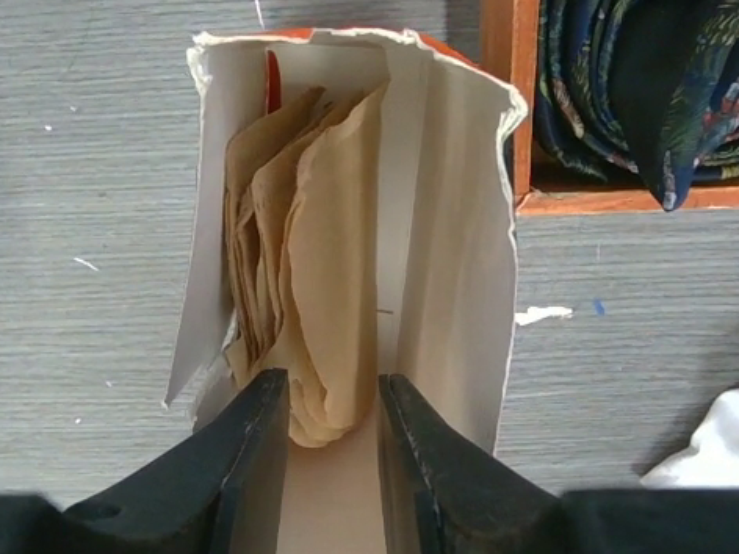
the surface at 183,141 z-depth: 0.239m
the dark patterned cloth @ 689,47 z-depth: 0.155m
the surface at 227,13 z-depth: 0.225m
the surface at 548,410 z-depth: 0.279m
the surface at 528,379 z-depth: 0.274m
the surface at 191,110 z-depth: 0.235m
